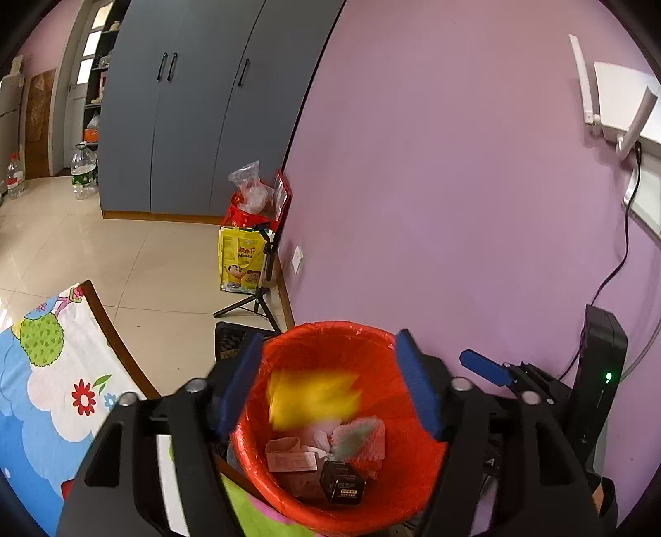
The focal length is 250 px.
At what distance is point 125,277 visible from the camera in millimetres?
948

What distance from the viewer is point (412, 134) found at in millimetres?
444

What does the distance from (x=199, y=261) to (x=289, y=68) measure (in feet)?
3.766

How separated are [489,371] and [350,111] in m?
0.800

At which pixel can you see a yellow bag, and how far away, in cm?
[239, 260], 103.5 cm

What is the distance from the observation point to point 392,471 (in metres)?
0.285

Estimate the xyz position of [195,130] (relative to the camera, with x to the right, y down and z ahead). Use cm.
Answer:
(-72.5, -76.7, 108.9)

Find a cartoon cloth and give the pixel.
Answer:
[49,371]

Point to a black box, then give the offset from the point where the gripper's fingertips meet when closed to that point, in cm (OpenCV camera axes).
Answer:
(342, 483), offset (1.7, 22.0, 9.6)

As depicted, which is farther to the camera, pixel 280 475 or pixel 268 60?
pixel 268 60

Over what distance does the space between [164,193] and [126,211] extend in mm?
309

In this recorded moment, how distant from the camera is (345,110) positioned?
0.727 metres

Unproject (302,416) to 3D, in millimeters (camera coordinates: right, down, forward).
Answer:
(-39, 212, 328)

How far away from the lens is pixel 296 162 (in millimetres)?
1195

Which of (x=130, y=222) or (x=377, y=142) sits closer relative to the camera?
(x=377, y=142)

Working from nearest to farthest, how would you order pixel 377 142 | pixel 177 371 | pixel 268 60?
pixel 377 142
pixel 177 371
pixel 268 60

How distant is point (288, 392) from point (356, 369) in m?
0.110

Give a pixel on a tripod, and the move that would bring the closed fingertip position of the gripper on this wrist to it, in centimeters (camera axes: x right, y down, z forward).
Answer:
[258,298], offset (-28.8, 7.3, 88.6)

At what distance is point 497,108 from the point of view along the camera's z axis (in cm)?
25.9

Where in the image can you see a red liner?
(374, 506)

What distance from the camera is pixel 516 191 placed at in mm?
253

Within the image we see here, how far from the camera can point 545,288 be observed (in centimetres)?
21.6

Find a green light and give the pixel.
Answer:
[609,376]
